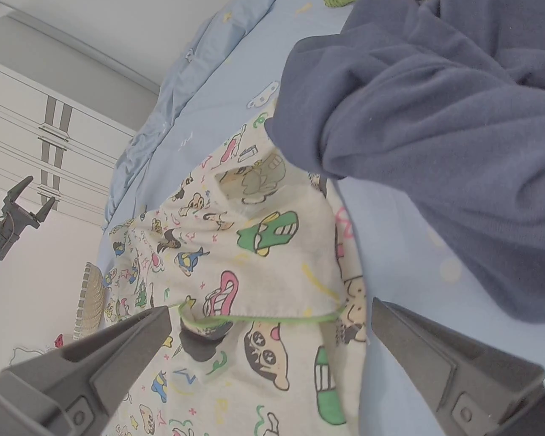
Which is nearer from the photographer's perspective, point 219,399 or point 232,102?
point 219,399

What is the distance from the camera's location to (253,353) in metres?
0.136

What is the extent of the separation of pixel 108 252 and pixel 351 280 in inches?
38.44

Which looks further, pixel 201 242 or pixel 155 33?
pixel 155 33

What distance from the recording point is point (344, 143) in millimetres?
84

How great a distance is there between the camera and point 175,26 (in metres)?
1.045

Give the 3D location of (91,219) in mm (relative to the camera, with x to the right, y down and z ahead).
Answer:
(-1936, 47, 1919)

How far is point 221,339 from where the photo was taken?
145 millimetres

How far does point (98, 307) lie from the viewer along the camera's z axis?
536 millimetres

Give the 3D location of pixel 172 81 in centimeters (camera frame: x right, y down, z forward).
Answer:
(-32.7, -44.2, 59.7)

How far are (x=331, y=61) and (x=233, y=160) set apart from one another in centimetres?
17.0

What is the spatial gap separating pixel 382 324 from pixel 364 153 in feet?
0.232

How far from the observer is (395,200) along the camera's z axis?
0.360 feet

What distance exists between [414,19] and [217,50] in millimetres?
538

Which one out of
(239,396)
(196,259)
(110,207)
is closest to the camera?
(239,396)

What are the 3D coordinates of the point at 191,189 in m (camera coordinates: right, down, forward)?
(-0.112, -0.038, 0.288)

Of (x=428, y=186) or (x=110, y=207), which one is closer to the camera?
(x=428, y=186)

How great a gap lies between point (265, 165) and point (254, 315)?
0.120m

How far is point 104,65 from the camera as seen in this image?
1109mm

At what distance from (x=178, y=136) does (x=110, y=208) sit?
83.4 cm

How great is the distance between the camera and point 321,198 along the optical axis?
0.138 metres

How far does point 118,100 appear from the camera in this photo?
1139mm

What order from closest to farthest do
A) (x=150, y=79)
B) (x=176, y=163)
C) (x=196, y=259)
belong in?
1. (x=196, y=259)
2. (x=176, y=163)
3. (x=150, y=79)
